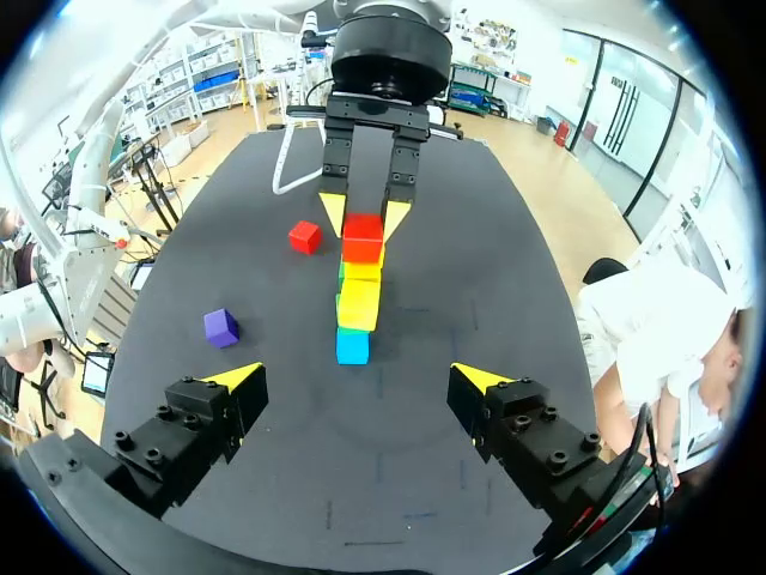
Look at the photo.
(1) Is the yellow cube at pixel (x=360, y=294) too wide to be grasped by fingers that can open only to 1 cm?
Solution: yes
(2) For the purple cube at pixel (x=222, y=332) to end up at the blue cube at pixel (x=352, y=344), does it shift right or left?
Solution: right
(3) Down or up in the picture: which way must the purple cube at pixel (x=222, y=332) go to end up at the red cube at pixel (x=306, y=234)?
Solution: up
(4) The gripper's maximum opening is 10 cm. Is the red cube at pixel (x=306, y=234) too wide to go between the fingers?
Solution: no
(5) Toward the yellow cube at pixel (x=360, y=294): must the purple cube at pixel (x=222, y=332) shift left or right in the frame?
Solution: right
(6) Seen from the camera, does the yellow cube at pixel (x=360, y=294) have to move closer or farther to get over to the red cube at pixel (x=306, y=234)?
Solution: farther
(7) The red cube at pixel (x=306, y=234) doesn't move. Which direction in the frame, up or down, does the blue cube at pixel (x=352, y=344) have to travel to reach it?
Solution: up
